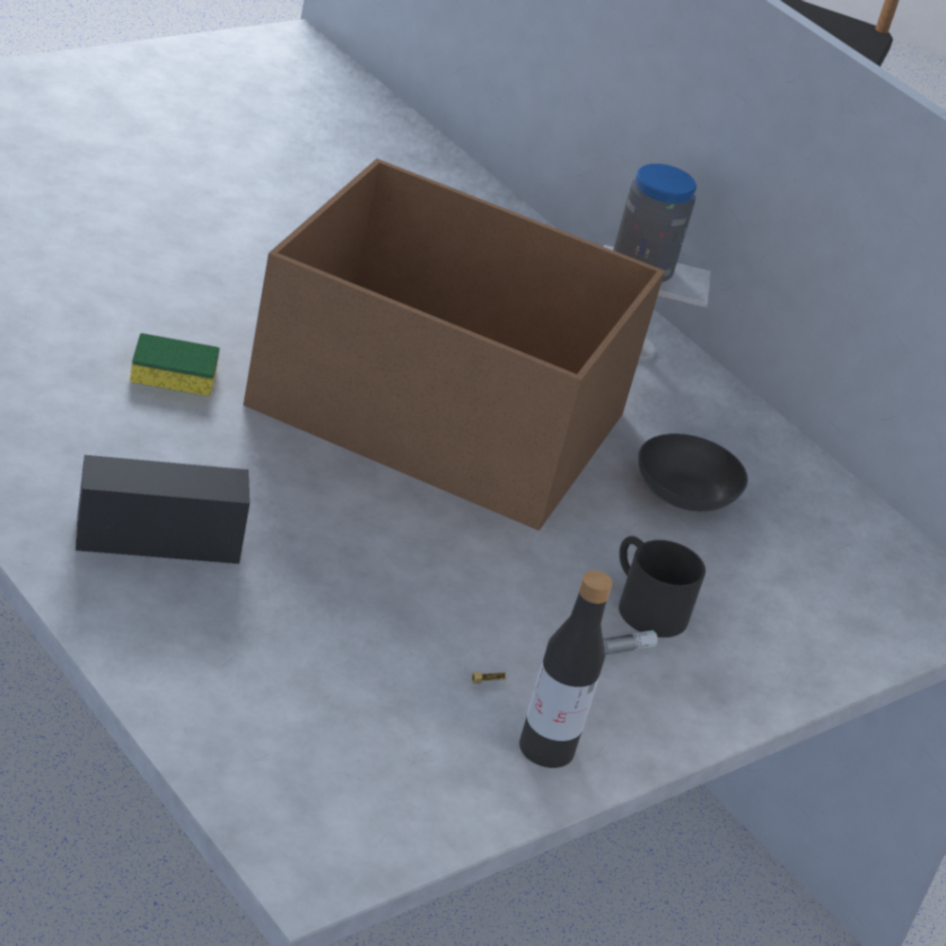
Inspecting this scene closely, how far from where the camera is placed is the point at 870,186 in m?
2.64

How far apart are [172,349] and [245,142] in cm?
62.0

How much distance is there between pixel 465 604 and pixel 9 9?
2.76m

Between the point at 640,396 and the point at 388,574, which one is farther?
the point at 640,396

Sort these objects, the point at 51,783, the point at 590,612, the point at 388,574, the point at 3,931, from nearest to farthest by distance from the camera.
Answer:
1. the point at 590,612
2. the point at 388,574
3. the point at 3,931
4. the point at 51,783

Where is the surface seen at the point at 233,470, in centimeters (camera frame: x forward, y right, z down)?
(238.1, -26.6, -0.3)

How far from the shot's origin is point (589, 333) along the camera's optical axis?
2.73 m

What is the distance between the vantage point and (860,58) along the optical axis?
2622mm

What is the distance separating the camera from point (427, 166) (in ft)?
10.54

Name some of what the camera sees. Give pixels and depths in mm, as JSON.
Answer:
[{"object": "bolt", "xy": [487, 676], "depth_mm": 2310}, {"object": "block", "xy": [162, 509], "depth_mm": 2333}]

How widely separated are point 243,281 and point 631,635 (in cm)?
79.5

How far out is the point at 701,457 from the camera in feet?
8.88

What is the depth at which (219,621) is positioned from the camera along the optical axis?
2308mm

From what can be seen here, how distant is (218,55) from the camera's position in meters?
3.37

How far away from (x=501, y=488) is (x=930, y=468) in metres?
0.55

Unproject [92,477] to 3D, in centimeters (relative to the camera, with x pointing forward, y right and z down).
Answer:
(232.2, -41.2, 0.5)

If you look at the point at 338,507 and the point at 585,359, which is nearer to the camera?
the point at 338,507

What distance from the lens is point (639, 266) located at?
265.9cm
